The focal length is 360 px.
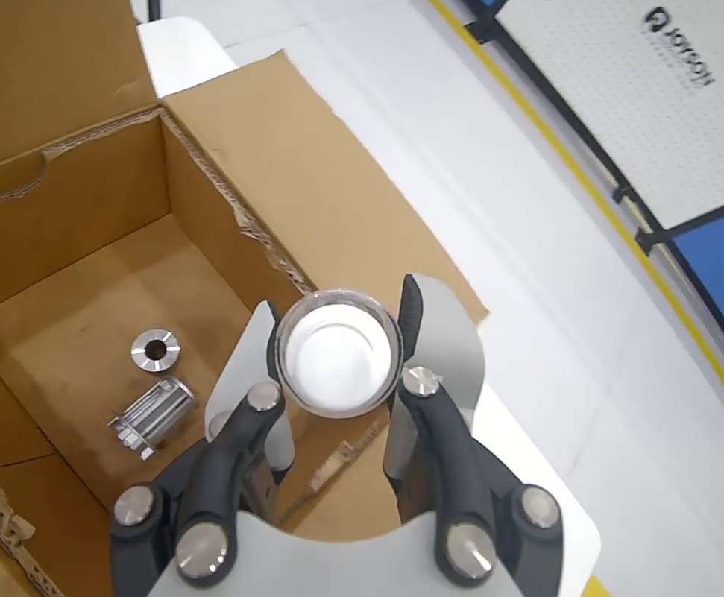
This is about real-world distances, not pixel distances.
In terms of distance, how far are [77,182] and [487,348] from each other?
1306 mm

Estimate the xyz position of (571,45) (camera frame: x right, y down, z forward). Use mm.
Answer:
(1050, -1255, 1719)

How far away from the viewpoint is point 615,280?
1.774 metres

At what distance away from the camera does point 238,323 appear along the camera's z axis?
0.397 m

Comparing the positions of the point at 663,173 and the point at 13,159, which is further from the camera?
the point at 663,173

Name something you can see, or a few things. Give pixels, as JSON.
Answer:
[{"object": "clear round jar", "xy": [339, 358]}]

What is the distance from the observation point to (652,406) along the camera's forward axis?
1629 millimetres

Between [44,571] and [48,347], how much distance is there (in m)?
0.204

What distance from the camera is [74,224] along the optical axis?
0.307m

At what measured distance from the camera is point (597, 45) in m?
1.646

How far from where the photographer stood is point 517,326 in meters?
1.433

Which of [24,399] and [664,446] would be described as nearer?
[24,399]

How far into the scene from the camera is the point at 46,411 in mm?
307

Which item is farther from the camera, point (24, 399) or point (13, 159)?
point (24, 399)

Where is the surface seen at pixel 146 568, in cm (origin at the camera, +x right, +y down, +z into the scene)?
(-4.1, 5.2, 6.5)

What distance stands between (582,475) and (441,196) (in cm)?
120.2

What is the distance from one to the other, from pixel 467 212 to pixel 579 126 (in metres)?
1.024

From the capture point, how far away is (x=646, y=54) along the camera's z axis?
1.545 m
